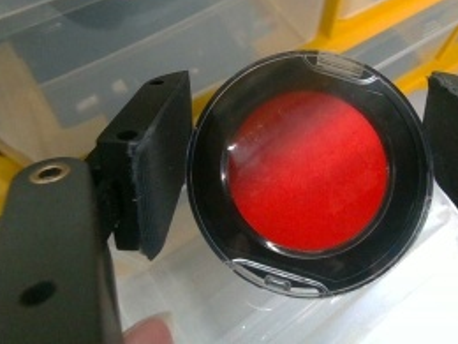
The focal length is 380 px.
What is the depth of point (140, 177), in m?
0.070
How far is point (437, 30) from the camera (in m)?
0.197
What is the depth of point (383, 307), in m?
0.223
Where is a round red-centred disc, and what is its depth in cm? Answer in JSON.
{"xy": [307, 159], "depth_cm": 8.4}
